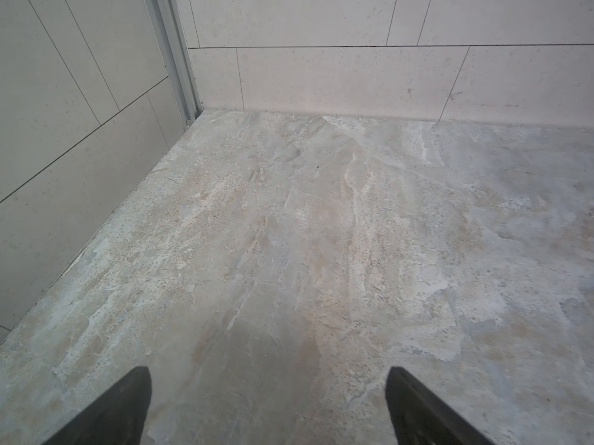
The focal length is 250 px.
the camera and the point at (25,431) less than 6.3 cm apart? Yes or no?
no

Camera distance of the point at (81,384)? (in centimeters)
14.0 cm

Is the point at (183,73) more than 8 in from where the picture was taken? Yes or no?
yes

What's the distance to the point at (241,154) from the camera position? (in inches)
12.3 in

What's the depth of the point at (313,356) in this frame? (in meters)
0.159 m

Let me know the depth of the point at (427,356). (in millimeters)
162 mm

